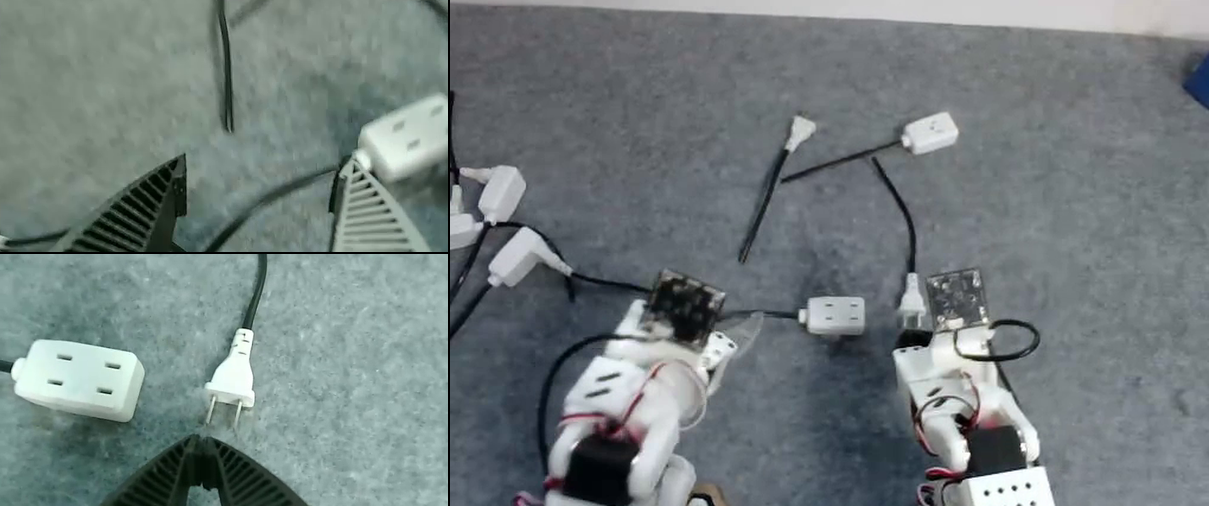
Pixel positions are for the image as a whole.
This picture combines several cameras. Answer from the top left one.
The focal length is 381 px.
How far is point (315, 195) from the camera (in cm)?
20.8
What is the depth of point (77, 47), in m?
0.321
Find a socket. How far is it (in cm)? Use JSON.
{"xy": [419, 137], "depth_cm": 19.3}
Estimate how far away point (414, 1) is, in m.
0.264
